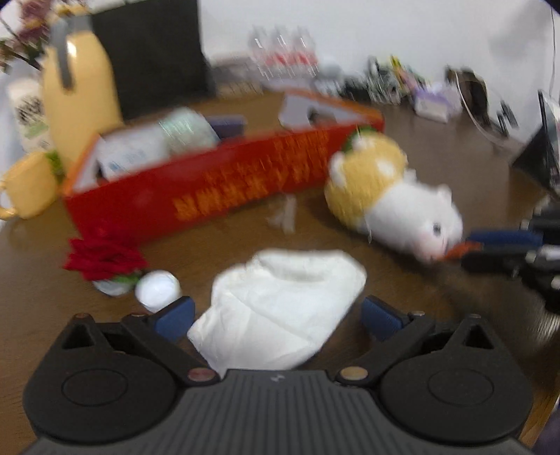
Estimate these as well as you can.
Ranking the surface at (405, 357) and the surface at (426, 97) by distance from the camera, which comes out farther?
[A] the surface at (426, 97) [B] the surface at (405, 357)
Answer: A
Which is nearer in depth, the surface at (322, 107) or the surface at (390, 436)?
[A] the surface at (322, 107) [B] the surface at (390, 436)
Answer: B
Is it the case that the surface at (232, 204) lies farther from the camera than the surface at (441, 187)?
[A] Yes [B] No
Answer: B
